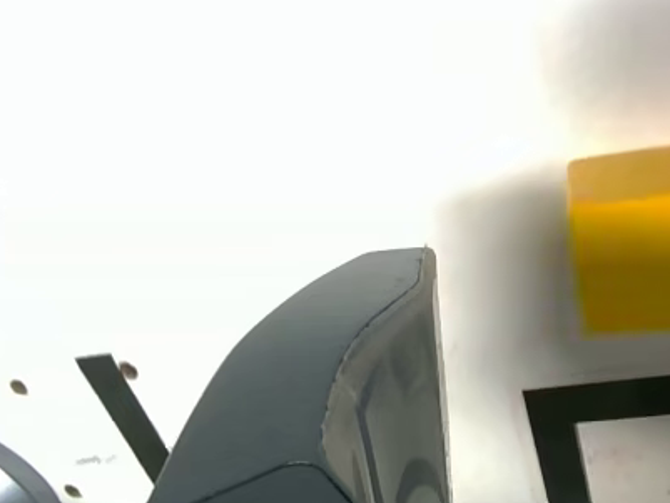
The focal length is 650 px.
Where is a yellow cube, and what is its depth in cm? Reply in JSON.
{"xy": [650, 209], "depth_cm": 16.8}
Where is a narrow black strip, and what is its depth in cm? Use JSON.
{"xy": [101, 371], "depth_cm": 28.8}
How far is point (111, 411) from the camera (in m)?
0.300
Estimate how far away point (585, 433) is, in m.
0.255
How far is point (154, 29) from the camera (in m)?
0.205
